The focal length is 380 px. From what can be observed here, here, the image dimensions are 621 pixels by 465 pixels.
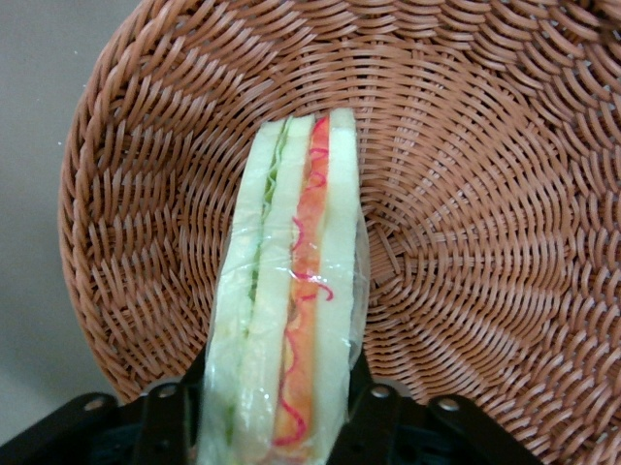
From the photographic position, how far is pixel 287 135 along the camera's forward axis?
0.559 ft

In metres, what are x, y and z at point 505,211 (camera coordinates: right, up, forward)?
(0.096, 0.013, 0.187)

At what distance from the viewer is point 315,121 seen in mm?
170

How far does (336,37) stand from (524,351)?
0.636 ft

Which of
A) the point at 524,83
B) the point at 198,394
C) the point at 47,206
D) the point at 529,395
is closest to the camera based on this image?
the point at 198,394

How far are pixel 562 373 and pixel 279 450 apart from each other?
0.528 feet

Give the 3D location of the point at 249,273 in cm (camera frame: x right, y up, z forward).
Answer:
(-2.3, -1.3, 13.8)

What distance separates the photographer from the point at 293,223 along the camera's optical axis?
143mm

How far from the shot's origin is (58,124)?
0.725 ft

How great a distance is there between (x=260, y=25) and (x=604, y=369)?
8.88 inches

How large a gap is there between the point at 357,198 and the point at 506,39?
9.5cm

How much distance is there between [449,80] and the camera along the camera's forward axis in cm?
18.0

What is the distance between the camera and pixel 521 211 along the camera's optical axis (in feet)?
0.61

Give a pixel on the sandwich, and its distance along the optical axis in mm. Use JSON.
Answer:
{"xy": [286, 321], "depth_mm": 126}

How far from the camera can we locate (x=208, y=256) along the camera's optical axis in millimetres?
217

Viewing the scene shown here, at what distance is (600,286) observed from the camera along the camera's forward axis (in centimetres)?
18.3

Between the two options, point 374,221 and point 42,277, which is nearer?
point 374,221
